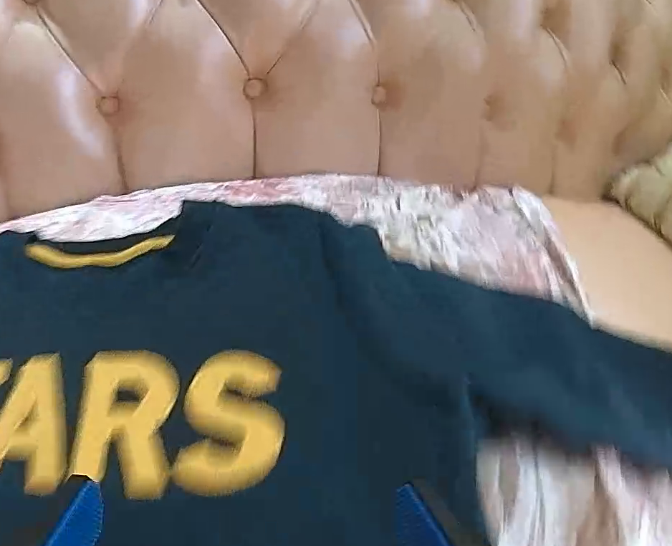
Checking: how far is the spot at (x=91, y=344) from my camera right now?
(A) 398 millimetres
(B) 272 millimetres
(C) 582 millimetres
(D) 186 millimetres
D
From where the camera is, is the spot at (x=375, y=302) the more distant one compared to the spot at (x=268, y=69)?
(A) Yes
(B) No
B
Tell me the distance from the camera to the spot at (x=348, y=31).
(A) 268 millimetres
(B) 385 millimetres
B
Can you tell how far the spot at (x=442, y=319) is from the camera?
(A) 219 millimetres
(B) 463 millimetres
A
